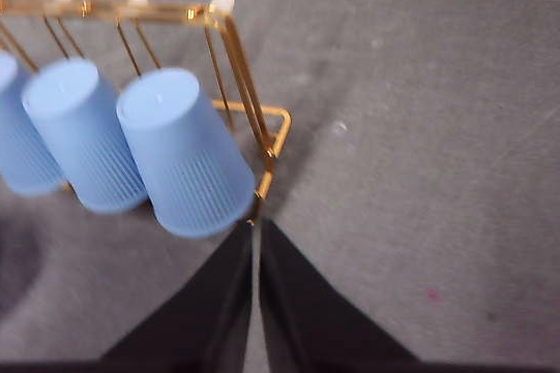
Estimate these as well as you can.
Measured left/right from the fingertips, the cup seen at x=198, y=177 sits 3.7 cm left.
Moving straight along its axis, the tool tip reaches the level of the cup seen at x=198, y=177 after 16.6 cm.
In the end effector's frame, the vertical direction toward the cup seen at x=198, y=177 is down.
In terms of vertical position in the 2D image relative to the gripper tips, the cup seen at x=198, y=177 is further up.
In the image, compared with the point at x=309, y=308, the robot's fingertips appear higher.
